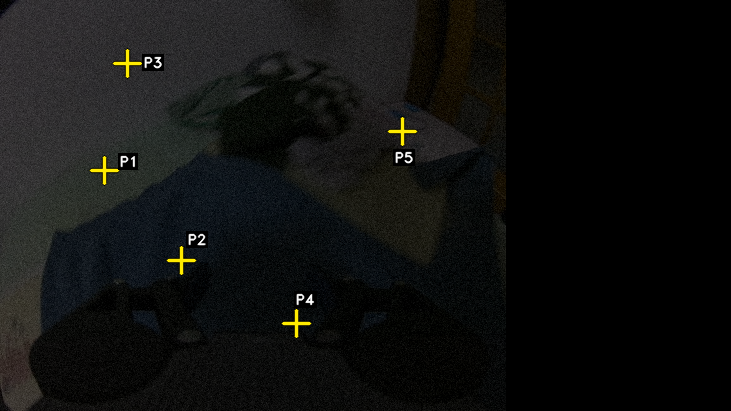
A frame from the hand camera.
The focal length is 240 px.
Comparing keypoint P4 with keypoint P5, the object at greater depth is keypoint P5.
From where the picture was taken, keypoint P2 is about 189 millimeters away.
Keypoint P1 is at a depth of 328 millimeters.
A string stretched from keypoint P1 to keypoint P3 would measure 209 millimeters.
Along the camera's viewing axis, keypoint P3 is 324 millimeters out.
